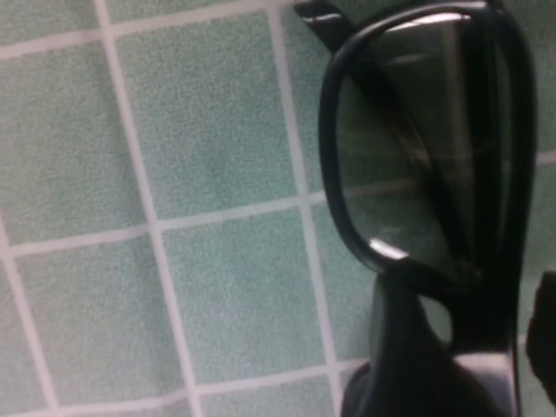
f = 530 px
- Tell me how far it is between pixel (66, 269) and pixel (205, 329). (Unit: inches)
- The distance is about 1.6 in.
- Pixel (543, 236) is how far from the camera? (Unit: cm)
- 13.6 cm or so.
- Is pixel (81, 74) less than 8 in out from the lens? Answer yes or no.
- Yes
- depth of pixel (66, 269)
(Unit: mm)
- The depth is 141 mm.
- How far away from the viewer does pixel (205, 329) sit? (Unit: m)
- It's about 0.144 m away.
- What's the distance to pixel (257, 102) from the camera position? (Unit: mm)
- Its depth is about 132 mm.
